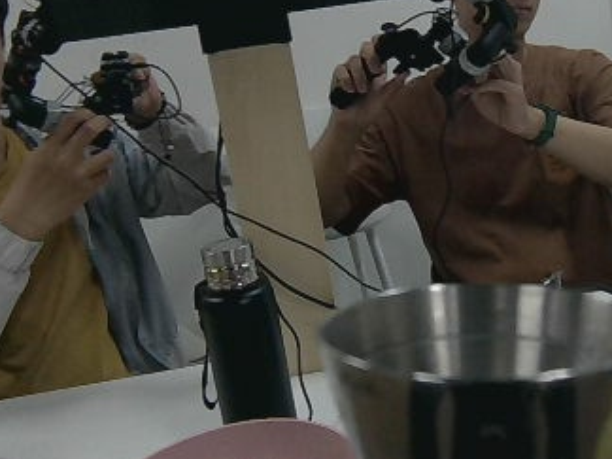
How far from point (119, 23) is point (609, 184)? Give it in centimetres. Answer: Approximately 80.5 centimetres.
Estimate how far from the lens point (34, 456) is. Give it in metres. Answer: Approximately 1.011 metres.
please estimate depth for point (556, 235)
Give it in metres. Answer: Approximately 1.458 metres.
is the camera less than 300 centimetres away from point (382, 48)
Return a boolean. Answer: True
